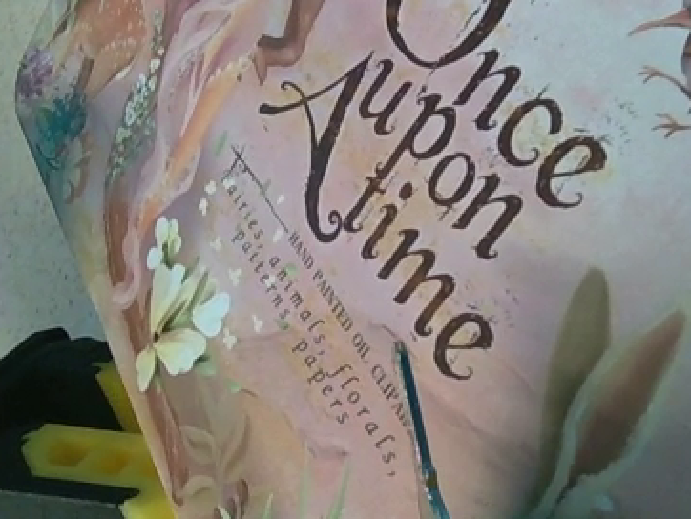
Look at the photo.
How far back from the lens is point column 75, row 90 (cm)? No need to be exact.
It's about 21 centimetres away.

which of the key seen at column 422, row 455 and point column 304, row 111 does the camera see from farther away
That would be point column 304, row 111.

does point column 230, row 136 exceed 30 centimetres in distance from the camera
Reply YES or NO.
NO.

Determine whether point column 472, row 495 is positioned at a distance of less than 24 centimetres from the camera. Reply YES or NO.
YES.

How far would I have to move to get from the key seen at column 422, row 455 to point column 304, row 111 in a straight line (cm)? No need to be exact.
Roughly 7 centimetres in a straight line.

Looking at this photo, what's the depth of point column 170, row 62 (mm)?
It's about 176 millimetres away.

